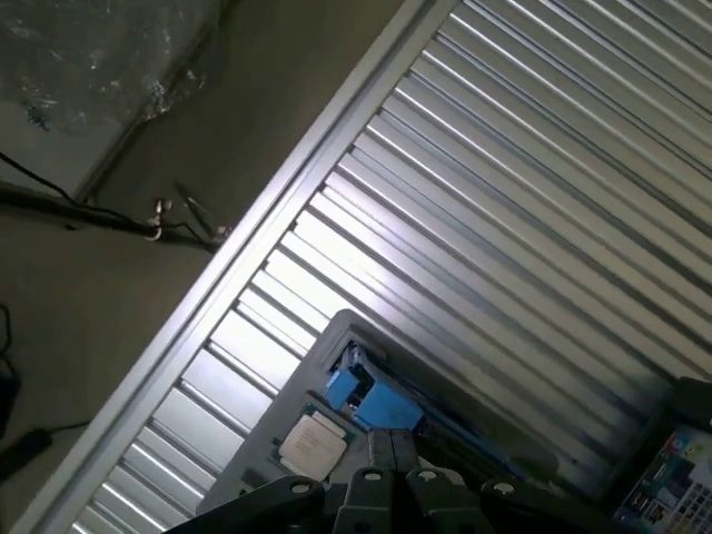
Q: For my depth test, please say which of the surface at [655, 267] and the disk near [377, 404] is the farther object.
A. the disk near [377, 404] B. the surface at [655, 267]
A: B
Q: Given the surface at [52, 58] and the surface at [555, 32], return the one farther from the camera.
A. the surface at [52, 58] B. the surface at [555, 32]
A: A
Q: Is the camera closer to the surface at [555, 471] than to the surface at [188, 139]?
A. No B. Yes
A: B
Q: Give me the range from the camera to the surface at [625, 472].
A. 3 inches B. 13 inches C. 5 inches D. 8 inches
A: B
Q: Give me the range from the camera to the surface at [462, 27].
A. 9 inches B. 24 inches C. 15 inches D. 40 inches
A: C
